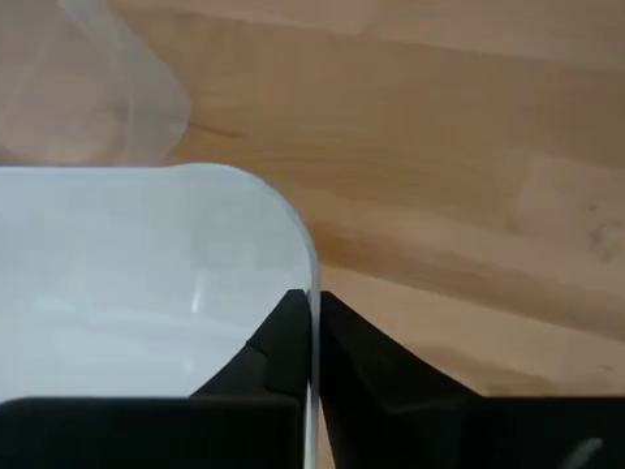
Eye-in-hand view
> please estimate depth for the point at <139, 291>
19.4cm
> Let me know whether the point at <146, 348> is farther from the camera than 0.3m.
no
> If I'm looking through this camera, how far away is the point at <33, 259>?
19.5cm
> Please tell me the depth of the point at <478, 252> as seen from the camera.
26.4cm
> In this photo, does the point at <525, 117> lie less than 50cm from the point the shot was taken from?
yes
